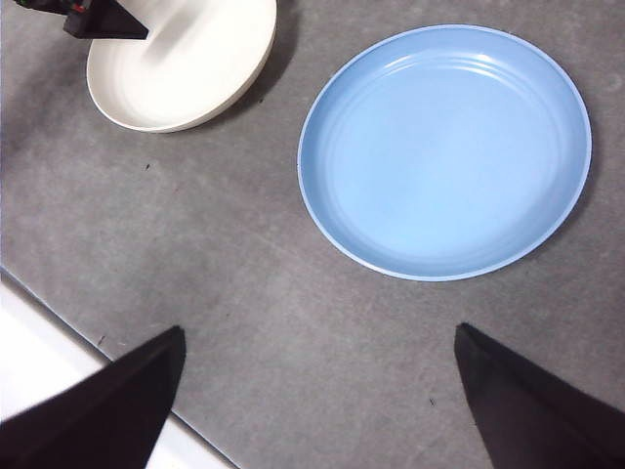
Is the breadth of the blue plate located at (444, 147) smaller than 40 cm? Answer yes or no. Yes
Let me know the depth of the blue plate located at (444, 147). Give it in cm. 33.0 cm
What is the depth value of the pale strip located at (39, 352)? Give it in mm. 376 mm
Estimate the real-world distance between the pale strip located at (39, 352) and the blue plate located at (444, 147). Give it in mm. 374 mm
